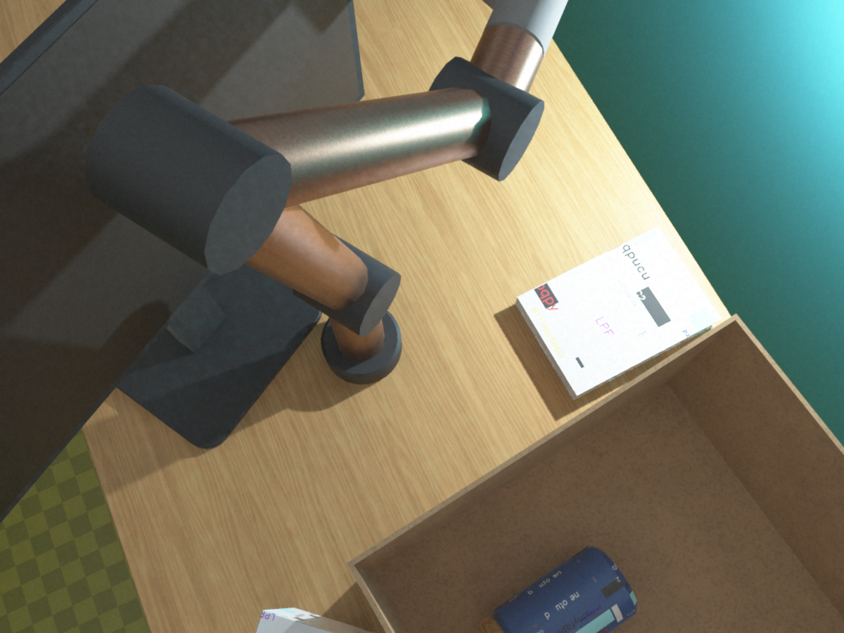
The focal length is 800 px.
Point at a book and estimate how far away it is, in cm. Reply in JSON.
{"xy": [616, 312], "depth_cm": 91.6}
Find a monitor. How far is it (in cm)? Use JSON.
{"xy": [112, 268], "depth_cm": 65.8}
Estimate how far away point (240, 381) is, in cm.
90.5
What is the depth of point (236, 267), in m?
0.421
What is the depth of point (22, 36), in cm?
107.7
